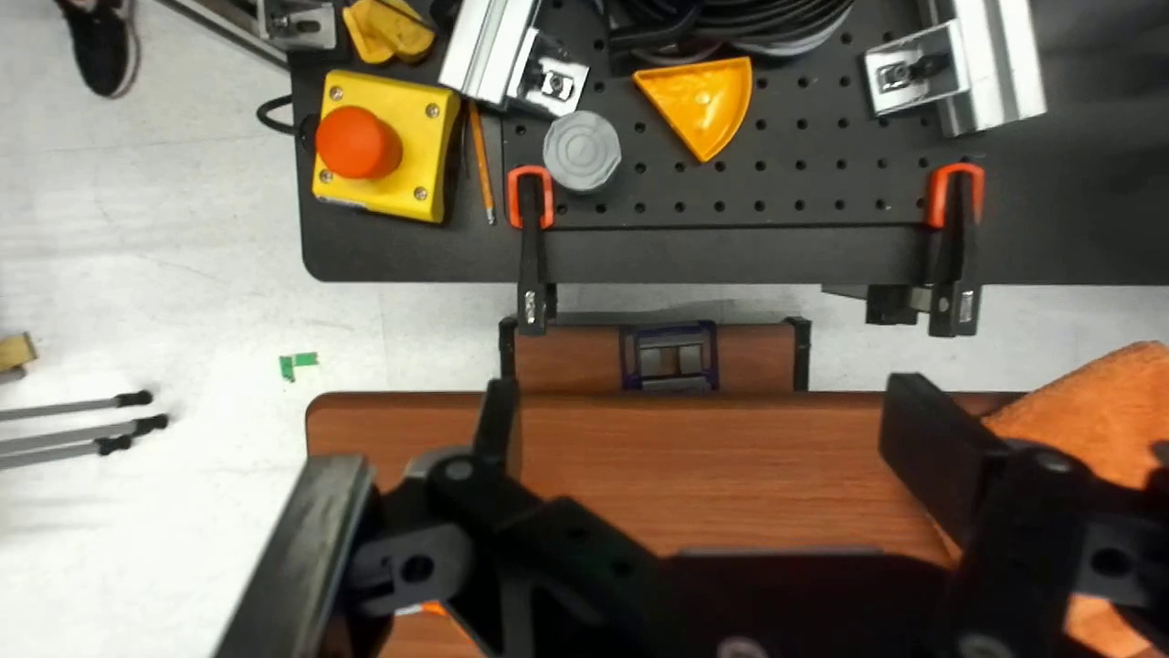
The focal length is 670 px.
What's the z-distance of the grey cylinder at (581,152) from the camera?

That's 37.0 centimetres.

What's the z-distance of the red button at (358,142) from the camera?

That's 34.4 centimetres.

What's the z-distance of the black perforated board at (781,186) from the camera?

That's 42.8 centimetres.

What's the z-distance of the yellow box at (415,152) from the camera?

That's 38.4 centimetres.

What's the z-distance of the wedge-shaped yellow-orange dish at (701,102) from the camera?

That's 41.6 centimetres.

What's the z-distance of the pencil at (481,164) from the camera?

That's 43.2 centimetres.

